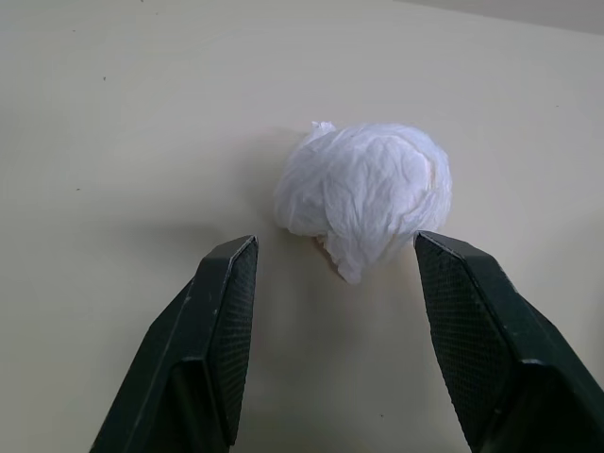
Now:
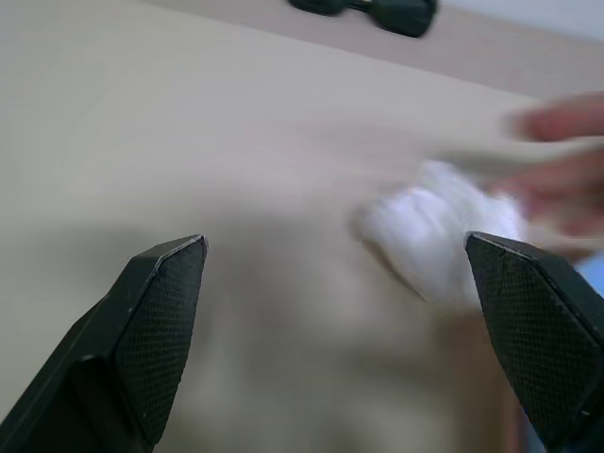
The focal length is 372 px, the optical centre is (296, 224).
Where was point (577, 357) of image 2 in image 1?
on the gripper
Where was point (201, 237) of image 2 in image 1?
moved
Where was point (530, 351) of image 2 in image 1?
on the gripper
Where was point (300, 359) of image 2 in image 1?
hidden
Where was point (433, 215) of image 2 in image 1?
moved
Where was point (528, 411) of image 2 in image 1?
on the gripper
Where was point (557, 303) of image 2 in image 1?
on the gripper
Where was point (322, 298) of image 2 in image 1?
hidden
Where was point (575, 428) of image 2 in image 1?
on the gripper
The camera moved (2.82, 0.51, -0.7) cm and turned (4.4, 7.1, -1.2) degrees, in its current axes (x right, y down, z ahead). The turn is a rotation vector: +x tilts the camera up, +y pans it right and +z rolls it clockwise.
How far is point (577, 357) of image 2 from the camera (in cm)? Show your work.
Match in image 1: it moves with the camera, so can't triangulate
Depth by eye ≈ 6.0 cm
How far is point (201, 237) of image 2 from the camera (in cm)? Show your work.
Match in image 1: it moved, so can't triangulate
Depth by eye ≈ 9.9 cm
